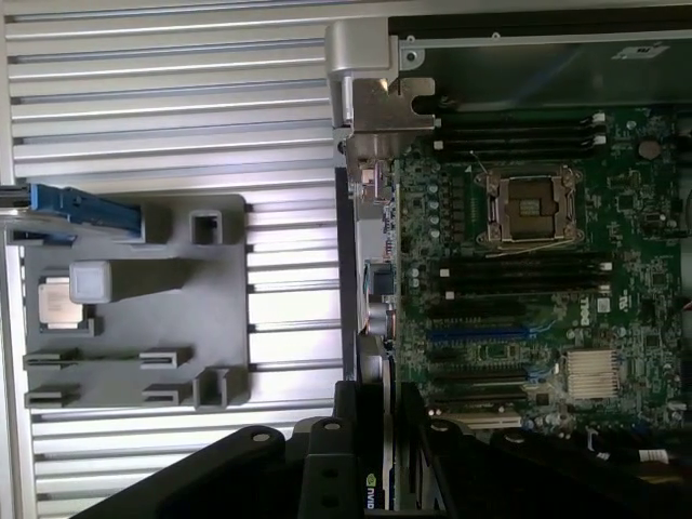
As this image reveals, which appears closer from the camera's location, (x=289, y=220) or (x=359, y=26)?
(x=359, y=26)

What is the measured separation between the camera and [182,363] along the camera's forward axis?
40.7 centimetres

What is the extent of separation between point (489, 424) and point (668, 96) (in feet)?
1.103

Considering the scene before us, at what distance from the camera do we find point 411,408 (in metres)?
0.135

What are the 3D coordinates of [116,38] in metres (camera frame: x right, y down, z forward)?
(-0.227, -0.222, 0.416)

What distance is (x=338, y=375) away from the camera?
42.3 centimetres

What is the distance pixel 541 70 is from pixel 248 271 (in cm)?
30.3

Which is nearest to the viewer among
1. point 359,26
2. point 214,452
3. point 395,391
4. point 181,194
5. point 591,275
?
point 214,452

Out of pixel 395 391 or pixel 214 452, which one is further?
pixel 395 391

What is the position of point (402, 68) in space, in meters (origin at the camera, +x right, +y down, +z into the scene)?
(0.033, -0.115, 0.251)

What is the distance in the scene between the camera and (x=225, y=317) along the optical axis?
41.8 cm

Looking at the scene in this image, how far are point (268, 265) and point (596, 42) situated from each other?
312mm

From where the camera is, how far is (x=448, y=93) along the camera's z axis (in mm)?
358

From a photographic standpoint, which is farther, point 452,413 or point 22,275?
point 22,275

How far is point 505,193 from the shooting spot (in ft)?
1.292

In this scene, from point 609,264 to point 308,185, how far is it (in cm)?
28.6

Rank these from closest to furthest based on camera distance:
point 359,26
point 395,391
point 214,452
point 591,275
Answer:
point 214,452 → point 395,391 → point 359,26 → point 591,275

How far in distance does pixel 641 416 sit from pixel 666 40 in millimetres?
327

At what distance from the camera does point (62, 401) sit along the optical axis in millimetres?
396

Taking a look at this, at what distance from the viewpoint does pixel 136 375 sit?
1.362 feet

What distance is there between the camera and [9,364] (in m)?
0.424

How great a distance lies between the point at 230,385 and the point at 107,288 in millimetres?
155

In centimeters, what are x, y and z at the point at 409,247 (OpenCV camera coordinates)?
(5.8, -1.6, 39.7)
